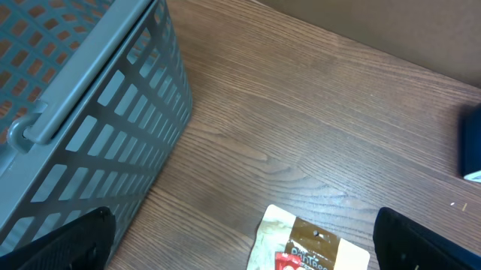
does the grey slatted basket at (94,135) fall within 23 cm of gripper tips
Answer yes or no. Yes
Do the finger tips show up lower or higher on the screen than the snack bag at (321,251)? The finger tips are higher in the photo.
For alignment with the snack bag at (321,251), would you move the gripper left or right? Looks like right.
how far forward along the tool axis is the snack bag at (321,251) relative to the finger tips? About 16.4 cm, forward only.
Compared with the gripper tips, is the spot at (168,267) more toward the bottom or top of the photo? The spot at (168,267) is closer to the bottom edge than the gripper tips.
